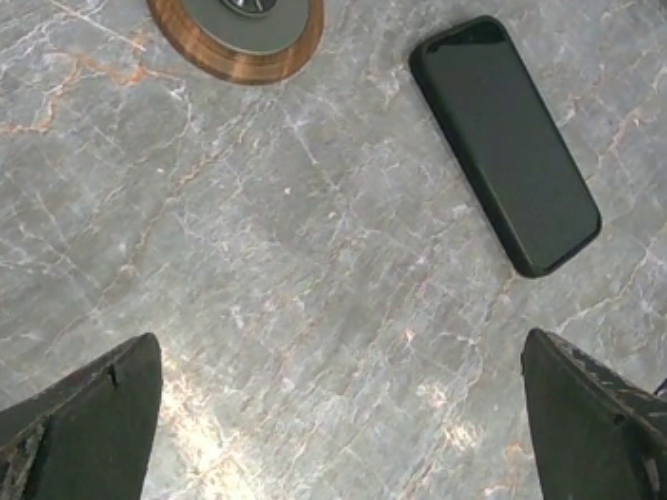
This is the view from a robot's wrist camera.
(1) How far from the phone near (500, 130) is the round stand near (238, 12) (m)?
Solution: A string stretched from the round stand near (238, 12) to the phone near (500, 130) would measure 0.165 m.
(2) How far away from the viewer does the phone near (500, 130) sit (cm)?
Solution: From where the picture was taken, the phone near (500, 130) is about 43.0 cm away.
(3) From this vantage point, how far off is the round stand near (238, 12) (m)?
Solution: The depth of the round stand near (238, 12) is 0.356 m.
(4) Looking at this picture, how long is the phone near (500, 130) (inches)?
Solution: Judging from the image, the phone near (500, 130) is about 5.9 in long.
